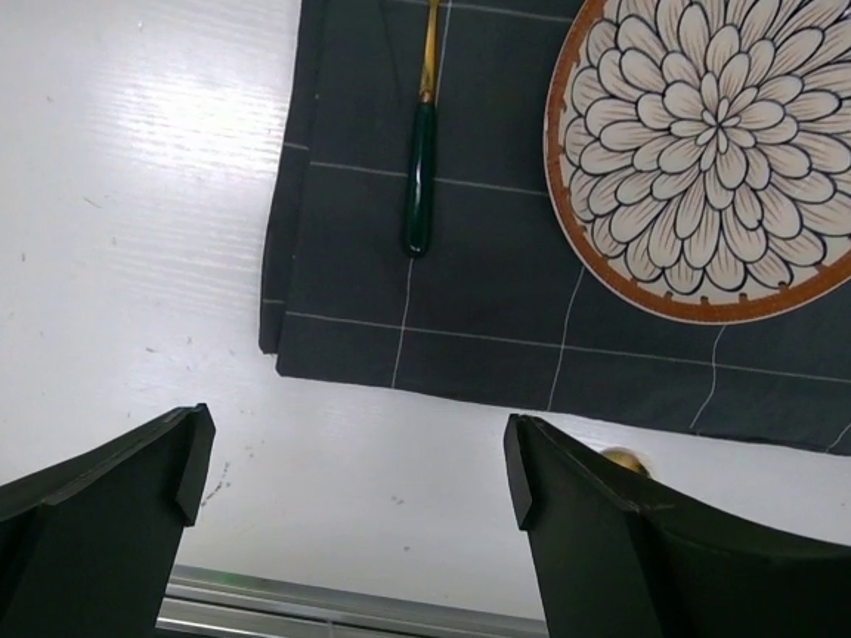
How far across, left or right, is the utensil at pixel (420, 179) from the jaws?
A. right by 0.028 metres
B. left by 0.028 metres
A.
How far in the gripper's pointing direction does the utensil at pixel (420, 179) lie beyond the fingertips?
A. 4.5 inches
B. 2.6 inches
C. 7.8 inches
C.
